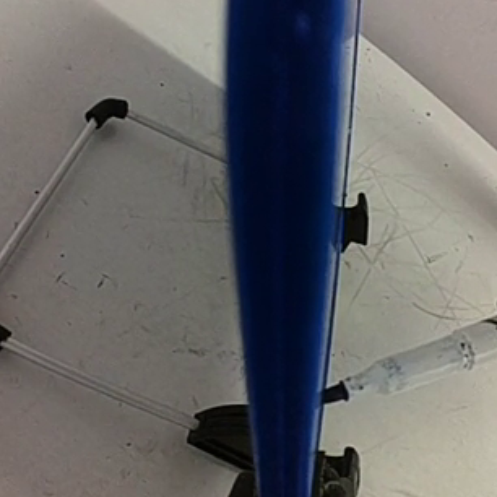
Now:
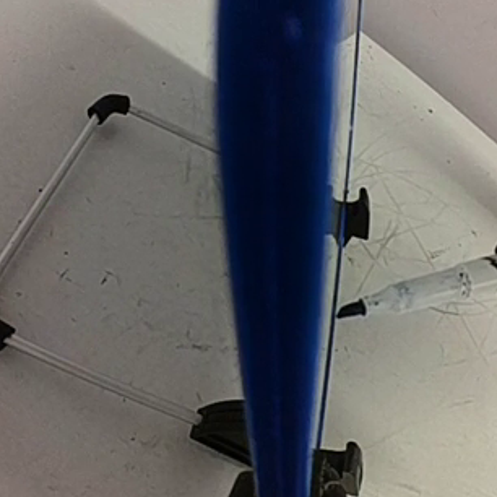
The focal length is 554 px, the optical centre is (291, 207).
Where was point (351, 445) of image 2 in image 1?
[349, 450]
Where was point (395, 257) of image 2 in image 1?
[392, 261]
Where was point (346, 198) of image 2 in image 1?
[345, 203]
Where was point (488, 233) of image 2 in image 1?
[484, 238]
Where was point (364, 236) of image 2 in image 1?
[362, 241]
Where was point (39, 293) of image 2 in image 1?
[35, 296]
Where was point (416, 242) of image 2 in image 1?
[413, 247]
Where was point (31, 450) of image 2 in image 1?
[27, 455]
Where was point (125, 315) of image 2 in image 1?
[122, 319]
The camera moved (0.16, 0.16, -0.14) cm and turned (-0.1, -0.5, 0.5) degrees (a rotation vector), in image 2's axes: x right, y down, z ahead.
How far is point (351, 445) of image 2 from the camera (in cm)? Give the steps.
Match in image 1: (349, 450)
Lens distortion: too large to triangulate
Depth ≈ 23.4 cm
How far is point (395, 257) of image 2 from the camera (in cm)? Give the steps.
Match in image 1: (392, 261)
Lens distortion: small
Corrected for the turn = (392, 261) rotated by (0.1, 0.5, -0.5) degrees = (397, 259)
Shift in x = 397 − 395 = 2 px, too small to triangulate
Depth ≈ 35.6 cm
